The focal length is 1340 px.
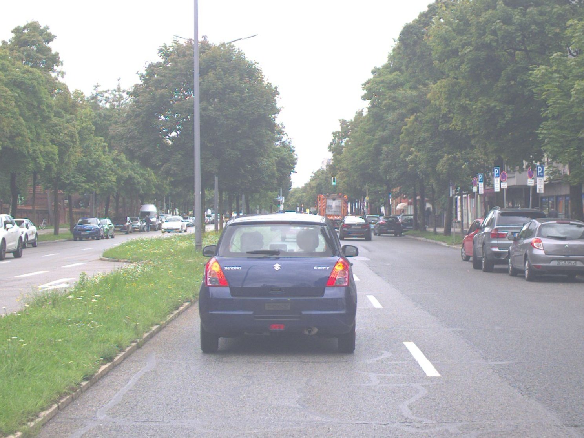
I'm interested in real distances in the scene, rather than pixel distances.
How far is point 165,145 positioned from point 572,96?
2669cm

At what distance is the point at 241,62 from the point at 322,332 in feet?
146

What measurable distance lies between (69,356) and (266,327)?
88.7 inches

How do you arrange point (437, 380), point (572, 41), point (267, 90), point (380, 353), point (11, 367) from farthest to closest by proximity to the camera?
point (267, 90) > point (572, 41) > point (380, 353) > point (437, 380) > point (11, 367)

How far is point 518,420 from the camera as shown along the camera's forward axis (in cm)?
994

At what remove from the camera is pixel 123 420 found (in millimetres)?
9905

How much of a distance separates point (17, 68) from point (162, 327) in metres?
58.7

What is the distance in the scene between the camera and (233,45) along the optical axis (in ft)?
190

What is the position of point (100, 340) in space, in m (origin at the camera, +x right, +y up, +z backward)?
(-1.91, -1.20, -13.42)

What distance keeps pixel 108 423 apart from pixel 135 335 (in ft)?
15.6

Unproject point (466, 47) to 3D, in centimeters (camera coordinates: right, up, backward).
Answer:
(522, 508, -4014)

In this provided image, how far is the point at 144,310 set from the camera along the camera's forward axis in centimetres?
1726

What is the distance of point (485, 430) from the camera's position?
31.3 feet

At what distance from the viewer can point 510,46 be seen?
39.2 meters

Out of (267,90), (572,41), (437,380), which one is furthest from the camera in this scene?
(267,90)

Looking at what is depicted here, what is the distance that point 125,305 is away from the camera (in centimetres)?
1743

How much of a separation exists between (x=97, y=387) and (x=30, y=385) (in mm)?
1246

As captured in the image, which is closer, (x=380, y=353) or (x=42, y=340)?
(x=42, y=340)

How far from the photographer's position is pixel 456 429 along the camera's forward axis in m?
9.57

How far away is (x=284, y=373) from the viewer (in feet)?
42.8

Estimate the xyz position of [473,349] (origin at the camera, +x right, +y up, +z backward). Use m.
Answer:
(2.06, -1.47, -15.27)

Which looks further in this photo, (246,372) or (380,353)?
(380,353)

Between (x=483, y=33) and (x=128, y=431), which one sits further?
(x=483, y=33)
